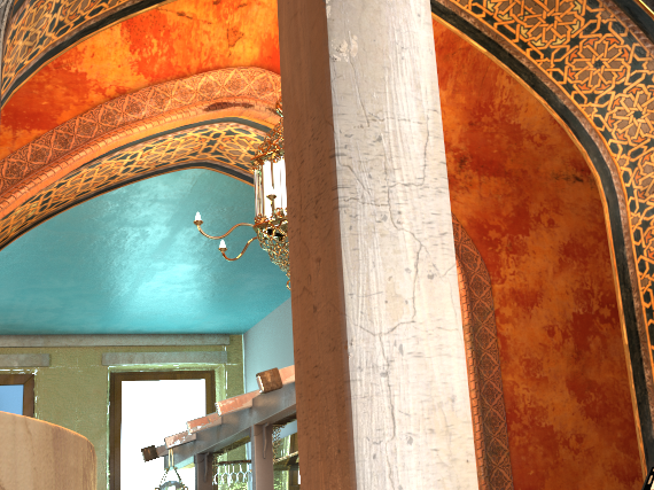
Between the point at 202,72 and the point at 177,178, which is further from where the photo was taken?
the point at 177,178

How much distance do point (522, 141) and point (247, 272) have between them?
4634 mm

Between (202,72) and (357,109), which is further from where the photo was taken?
(202,72)

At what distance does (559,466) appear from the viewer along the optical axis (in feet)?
25.4

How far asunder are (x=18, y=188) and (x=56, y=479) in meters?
6.54

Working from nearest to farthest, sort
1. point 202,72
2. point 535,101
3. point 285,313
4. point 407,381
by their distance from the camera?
point 407,381
point 202,72
point 535,101
point 285,313

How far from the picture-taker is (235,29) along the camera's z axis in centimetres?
752

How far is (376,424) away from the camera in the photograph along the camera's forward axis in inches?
60.7

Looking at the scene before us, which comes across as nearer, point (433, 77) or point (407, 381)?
point (407, 381)

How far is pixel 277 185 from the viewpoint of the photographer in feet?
21.0

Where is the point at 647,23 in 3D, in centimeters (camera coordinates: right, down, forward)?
(175, -122, 520)

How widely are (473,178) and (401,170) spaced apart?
264 inches

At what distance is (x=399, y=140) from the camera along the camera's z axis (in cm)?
172

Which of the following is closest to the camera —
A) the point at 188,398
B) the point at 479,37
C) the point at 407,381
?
the point at 407,381

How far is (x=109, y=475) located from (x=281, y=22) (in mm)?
13160

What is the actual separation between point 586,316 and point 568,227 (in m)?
0.82

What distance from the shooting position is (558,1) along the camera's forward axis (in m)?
5.45

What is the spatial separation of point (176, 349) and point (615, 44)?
10638mm

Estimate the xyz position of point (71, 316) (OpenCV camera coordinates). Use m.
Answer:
(-3.27, 0.93, 13.50)

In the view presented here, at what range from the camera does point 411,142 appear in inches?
67.9

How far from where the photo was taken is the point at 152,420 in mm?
14695

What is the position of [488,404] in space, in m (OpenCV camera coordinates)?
(1.31, 1.27, 7.67)

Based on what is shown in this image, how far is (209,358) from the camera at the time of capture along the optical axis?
49.4 ft
